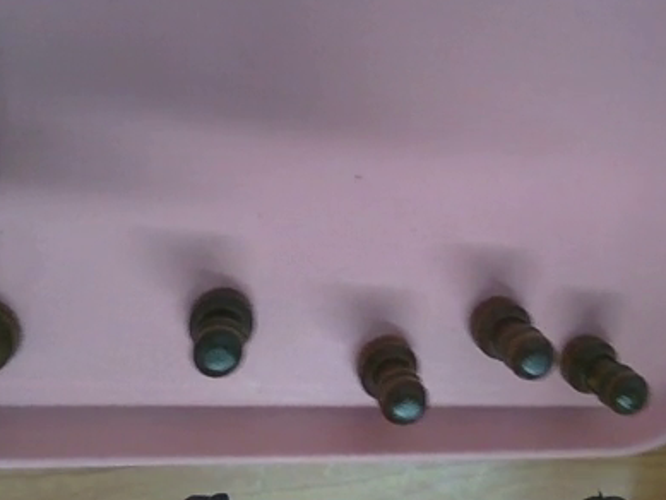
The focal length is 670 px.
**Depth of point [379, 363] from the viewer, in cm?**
Approx. 16.0 centimetres.

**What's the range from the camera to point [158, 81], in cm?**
Approx. 15.1 centimetres.

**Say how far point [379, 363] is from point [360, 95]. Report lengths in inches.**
Approx. 2.5 inches.

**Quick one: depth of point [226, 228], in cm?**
Approx. 15.9 centimetres.

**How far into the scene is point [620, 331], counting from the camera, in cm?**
Approx. 17.6 centimetres.

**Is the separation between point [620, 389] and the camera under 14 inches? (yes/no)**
Yes.

